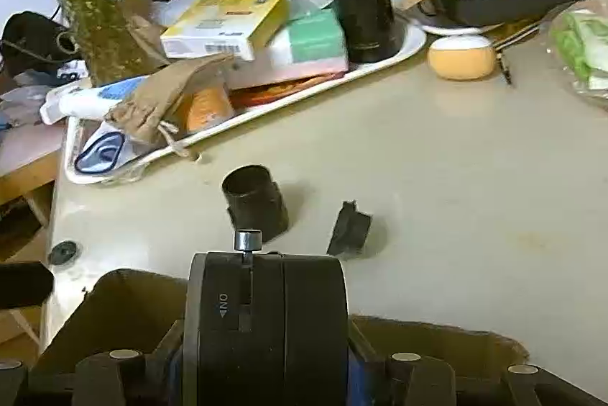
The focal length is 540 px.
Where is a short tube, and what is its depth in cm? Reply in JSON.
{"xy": [254, 200], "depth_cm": 39.4}
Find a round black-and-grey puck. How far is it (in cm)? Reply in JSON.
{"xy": [264, 352], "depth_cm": 10.6}
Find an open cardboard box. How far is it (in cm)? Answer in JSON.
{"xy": [121, 301], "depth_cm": 31.8}
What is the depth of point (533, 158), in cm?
39.6
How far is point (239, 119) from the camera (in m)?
0.535
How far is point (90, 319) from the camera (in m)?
0.302
